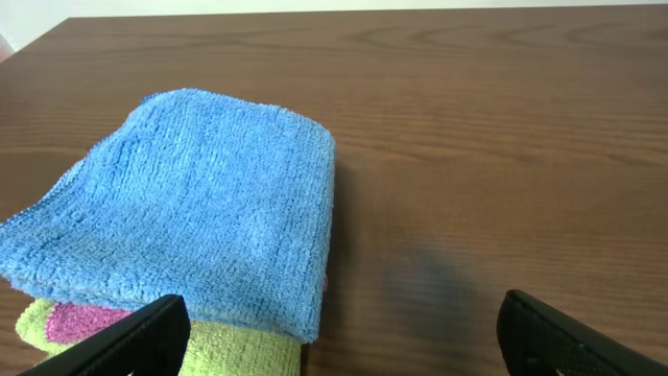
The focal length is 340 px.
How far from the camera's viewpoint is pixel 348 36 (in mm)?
486

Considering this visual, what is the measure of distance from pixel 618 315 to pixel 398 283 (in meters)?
0.134

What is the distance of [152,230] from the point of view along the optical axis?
0.158m

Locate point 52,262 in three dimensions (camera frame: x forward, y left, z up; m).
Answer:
(0.138, 0.117, -0.030)

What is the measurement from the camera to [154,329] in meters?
0.080

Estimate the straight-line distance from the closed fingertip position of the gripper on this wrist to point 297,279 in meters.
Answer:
0.064

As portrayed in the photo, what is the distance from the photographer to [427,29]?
48.8 centimetres

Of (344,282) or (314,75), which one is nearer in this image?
(344,282)

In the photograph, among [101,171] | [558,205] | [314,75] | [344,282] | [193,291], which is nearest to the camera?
[193,291]

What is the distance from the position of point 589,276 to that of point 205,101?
0.272 m

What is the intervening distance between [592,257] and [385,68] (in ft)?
0.970

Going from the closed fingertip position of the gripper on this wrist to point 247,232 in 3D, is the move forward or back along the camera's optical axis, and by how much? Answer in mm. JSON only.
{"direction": "forward", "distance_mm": 69}

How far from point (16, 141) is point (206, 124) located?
0.321 m

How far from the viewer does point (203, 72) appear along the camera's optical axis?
0.440 meters

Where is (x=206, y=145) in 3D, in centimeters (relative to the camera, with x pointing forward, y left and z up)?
(18.7, 7.2, 2.4)

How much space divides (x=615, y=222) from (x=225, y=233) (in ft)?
0.907

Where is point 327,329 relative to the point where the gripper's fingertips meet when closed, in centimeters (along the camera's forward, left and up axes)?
(11.6, 0.5, -5.4)

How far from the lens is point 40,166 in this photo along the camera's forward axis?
1.091 ft

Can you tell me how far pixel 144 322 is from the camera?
0.249 ft

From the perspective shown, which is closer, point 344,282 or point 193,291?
point 193,291

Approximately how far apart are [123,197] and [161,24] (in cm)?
51.7

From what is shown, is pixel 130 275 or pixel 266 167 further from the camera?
pixel 266 167

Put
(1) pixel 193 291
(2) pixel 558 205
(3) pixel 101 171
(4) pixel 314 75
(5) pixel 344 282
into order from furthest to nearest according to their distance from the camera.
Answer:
(4) pixel 314 75, (2) pixel 558 205, (5) pixel 344 282, (3) pixel 101 171, (1) pixel 193 291

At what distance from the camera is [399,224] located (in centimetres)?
26.3

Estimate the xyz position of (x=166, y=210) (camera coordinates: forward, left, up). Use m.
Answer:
(0.165, 0.083, -0.011)

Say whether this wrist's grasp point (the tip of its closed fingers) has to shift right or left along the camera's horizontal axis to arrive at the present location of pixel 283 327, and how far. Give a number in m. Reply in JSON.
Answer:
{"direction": "left", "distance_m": 0.022}

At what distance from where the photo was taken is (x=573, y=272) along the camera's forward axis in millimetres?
227
